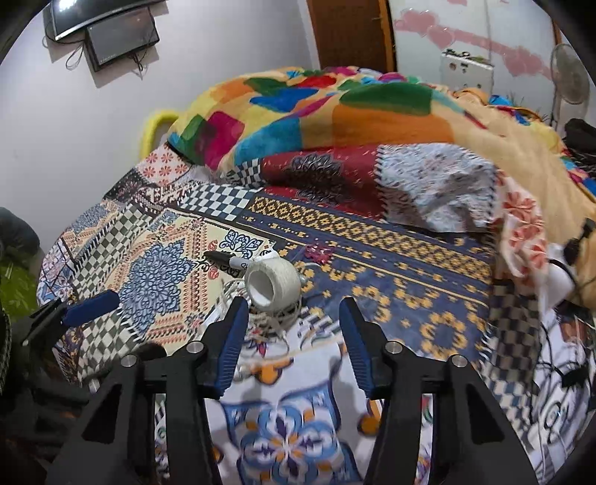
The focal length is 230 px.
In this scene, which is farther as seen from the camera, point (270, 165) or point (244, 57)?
point (244, 57)

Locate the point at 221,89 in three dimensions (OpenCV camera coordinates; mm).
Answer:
(-216, -490, 569)

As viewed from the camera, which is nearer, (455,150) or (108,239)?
(455,150)

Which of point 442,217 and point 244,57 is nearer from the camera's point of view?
point 442,217

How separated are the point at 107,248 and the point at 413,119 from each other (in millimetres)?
553

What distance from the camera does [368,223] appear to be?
0.763 feet

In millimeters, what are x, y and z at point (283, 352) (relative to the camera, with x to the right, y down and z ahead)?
(-6, 82, 168)

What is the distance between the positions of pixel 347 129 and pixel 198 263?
272 mm

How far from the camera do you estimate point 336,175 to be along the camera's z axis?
11.97 inches

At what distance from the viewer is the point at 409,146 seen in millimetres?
254

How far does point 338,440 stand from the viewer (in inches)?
4.55

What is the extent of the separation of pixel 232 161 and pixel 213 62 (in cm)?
132.7

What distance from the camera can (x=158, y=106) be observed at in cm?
96.6

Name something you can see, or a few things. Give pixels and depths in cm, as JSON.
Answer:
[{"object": "marker", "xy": [227, 260], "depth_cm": 23.1}, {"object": "twine spool", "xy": [273, 285], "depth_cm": 15.8}]

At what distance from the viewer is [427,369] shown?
62mm

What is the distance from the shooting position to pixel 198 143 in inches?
21.26

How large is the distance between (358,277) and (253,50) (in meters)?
1.996

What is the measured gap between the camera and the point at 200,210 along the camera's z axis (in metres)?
0.311
